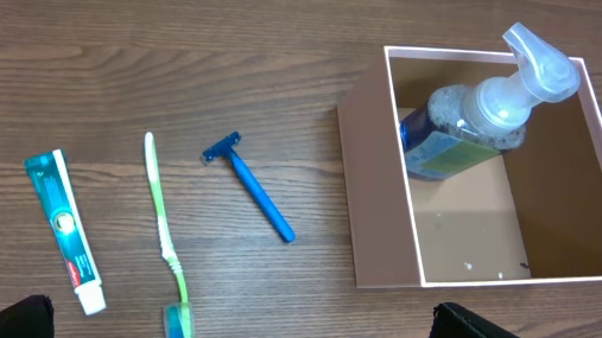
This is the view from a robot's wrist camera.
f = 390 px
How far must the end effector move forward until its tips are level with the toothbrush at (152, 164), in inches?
The toothbrush at (152, 164) is 9.7in ahead.
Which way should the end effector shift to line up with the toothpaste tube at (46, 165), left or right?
Confirmed: left.
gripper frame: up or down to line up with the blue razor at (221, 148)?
Move down.
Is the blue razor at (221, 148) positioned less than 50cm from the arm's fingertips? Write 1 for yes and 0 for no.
1
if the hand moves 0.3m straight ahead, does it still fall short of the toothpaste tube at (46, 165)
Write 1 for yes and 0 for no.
0
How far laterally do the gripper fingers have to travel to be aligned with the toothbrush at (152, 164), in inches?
Estimate: 3.3in to the left.
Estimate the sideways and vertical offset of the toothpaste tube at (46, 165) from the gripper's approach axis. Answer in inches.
You'd move 6.8in to the left and 2.5in down.
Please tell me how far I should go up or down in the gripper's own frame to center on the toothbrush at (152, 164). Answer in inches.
You'd move 2.7in down.
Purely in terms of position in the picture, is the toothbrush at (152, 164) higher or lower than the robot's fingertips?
The toothbrush at (152, 164) is higher in the picture.
